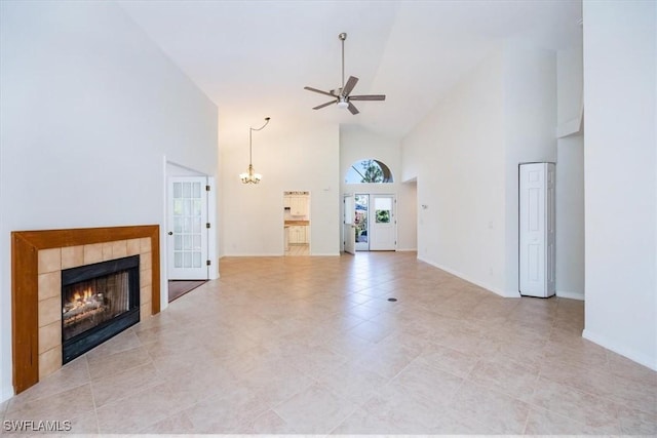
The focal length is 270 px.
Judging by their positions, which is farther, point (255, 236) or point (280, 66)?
point (255, 236)

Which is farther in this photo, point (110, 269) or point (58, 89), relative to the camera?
point (110, 269)

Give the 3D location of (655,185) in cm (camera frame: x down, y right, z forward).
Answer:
(-28, 272, 225)

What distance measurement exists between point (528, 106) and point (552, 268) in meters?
2.53

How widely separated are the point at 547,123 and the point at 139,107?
5743 millimetres

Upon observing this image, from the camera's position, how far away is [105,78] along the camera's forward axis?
107 inches

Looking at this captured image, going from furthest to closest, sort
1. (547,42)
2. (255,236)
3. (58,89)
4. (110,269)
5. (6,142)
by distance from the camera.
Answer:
(255,236), (547,42), (110,269), (58,89), (6,142)

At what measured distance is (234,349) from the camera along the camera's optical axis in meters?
2.60

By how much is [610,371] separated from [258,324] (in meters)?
3.27

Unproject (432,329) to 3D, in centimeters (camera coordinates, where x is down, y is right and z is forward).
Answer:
(123, 116, 300)

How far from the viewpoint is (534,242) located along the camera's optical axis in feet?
13.4

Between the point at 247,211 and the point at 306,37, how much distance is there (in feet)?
18.8

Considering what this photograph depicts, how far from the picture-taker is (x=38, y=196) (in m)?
2.11

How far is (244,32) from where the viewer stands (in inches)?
135

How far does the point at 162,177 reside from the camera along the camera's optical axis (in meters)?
3.68

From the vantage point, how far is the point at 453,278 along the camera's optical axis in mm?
5387

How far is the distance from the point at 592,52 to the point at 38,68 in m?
4.92

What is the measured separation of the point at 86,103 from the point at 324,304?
351 centimetres

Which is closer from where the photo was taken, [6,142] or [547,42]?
[6,142]

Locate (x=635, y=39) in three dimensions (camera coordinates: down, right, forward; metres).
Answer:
(-1.57, 2.70, 2.37)

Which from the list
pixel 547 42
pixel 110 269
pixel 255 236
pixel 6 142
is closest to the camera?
pixel 6 142

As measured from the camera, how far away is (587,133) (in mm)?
2744

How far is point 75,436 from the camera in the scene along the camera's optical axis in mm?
1561
